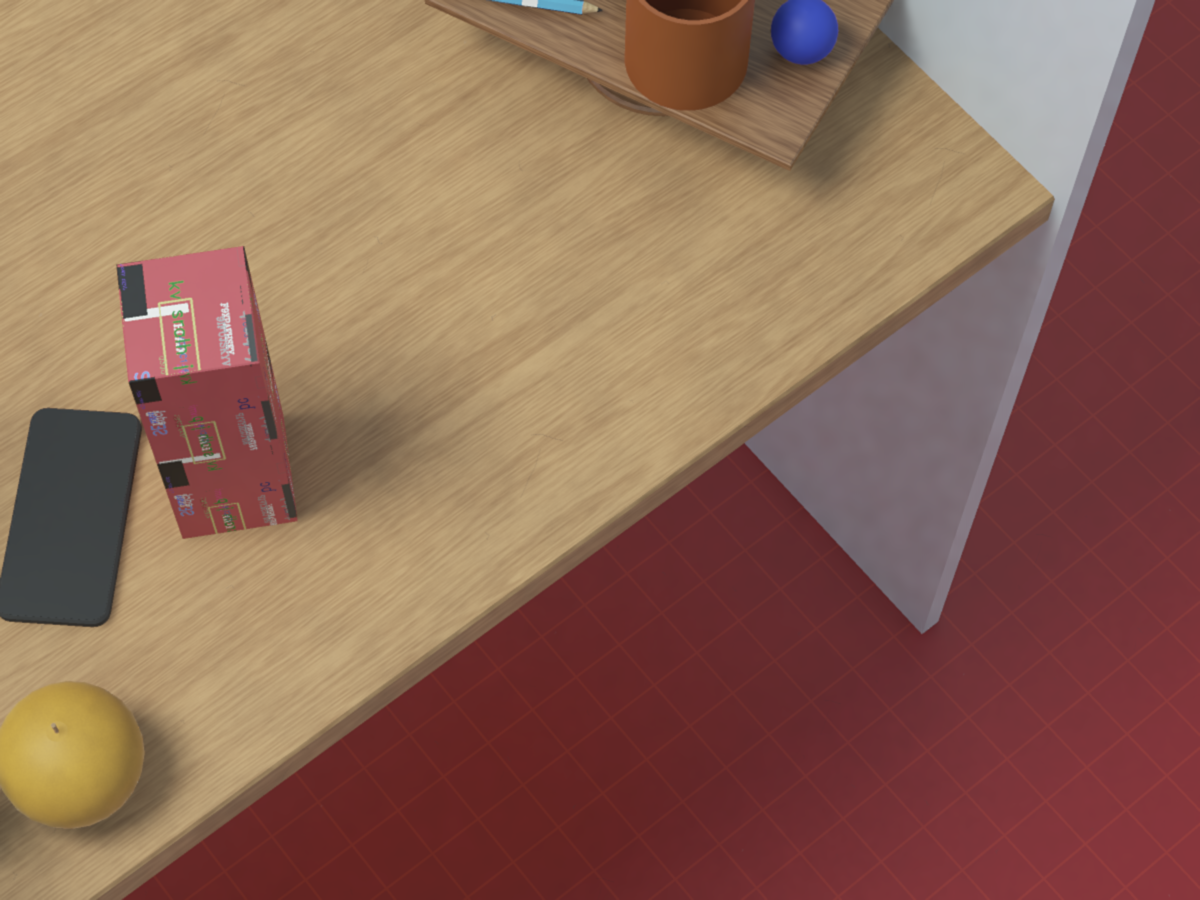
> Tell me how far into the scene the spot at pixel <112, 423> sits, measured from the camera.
Approximately 1.50 m.
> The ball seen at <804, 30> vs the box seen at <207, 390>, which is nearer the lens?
The box, it seems.
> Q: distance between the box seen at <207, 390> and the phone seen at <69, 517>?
Somewhere around 0.20 m.
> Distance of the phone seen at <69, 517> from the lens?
The phone seen at <69, 517> sits about 1.48 m away.
